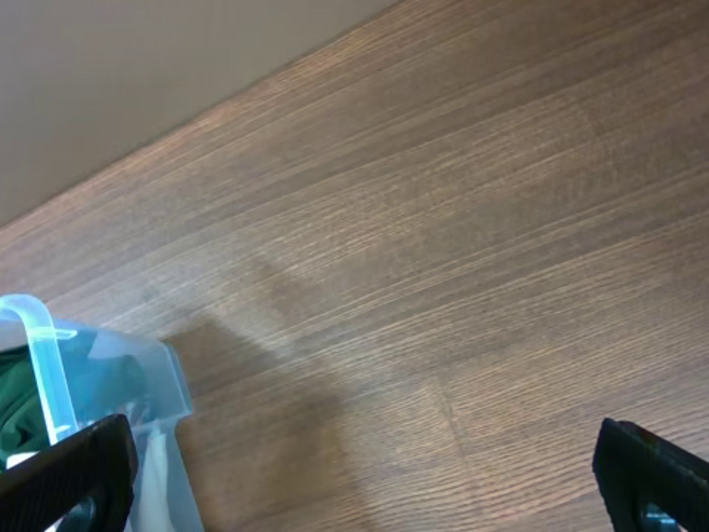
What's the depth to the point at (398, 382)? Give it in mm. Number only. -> 337
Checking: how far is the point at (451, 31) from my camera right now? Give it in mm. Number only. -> 372
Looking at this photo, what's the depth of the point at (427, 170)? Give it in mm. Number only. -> 358
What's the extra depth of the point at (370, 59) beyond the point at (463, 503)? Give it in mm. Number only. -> 80
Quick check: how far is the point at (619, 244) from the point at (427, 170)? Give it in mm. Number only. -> 142
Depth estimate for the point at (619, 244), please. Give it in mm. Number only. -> 308
